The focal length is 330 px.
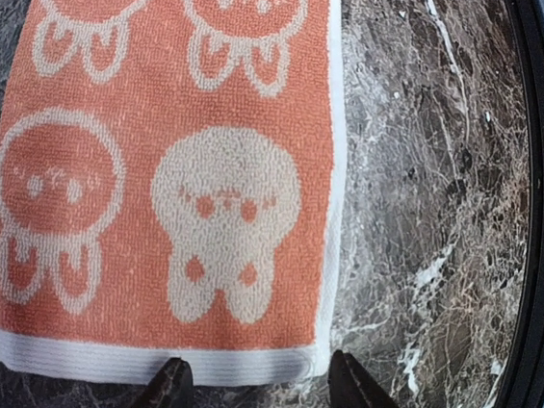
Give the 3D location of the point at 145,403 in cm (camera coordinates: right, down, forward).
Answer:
(-2.9, 4.7, 6.3)

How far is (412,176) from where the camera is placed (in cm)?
13.4

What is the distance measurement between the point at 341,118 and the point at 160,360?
0.109m

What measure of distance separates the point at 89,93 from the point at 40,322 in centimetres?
7.9

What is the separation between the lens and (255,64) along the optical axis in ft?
0.358

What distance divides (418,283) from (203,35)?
0.437 ft

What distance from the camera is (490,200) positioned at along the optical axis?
0.147 m

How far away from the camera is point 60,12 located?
3.46 inches

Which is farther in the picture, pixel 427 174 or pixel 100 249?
pixel 427 174

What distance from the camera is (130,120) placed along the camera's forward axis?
97 millimetres

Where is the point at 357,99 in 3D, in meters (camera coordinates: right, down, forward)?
(0.036, -0.043, 0.129)

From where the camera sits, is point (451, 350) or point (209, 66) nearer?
point (209, 66)

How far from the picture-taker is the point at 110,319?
9.5 centimetres

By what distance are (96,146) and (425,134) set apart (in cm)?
13.3

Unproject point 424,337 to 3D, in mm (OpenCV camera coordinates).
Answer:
(72, 62, 136)

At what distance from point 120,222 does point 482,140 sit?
170 mm

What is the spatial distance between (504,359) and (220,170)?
0.644 ft

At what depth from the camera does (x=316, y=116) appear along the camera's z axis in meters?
0.116

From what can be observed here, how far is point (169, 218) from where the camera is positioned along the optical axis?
0.333ft

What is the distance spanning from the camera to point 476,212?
14.4 cm

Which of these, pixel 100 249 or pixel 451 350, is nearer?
pixel 100 249
